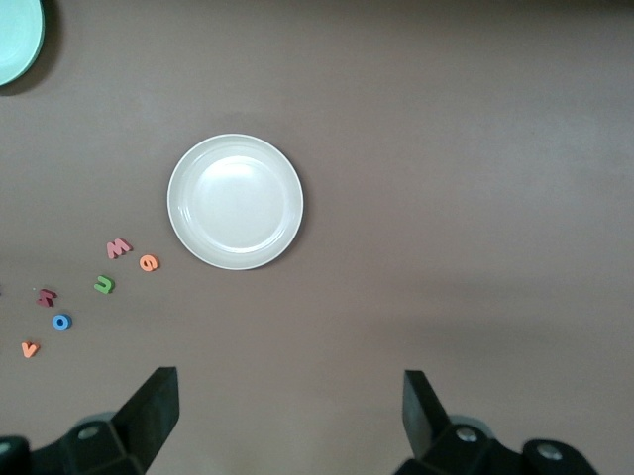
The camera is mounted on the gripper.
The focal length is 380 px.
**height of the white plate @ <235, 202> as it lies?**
2.1cm

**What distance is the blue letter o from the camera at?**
61.3cm

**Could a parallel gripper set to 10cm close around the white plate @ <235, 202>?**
no

